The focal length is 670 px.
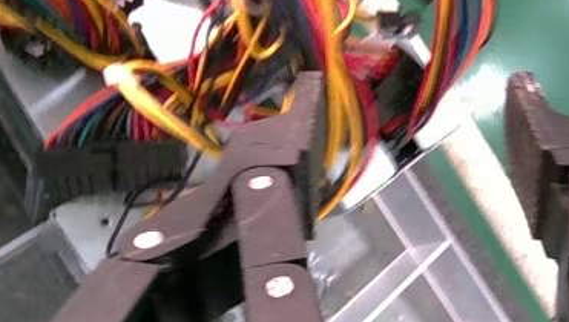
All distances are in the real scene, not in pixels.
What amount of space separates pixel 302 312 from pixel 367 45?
0.715 ft

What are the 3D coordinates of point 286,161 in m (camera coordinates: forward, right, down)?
(0.121, 0.001, 0.000)

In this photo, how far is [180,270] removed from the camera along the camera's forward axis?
10.4cm

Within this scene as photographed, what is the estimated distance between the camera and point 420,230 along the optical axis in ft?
1.458

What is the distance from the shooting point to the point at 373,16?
304mm

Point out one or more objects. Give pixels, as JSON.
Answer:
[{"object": "wires", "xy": [226, 3]}]

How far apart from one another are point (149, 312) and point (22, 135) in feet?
0.672

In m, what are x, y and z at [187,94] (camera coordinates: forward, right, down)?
(0.250, -0.034, -0.025)

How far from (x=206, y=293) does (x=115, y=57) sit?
0.156 meters

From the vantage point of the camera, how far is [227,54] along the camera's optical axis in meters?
0.246

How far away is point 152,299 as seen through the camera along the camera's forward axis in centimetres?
9.9

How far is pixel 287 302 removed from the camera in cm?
9.1

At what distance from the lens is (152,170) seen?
25.9cm

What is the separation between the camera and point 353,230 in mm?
432
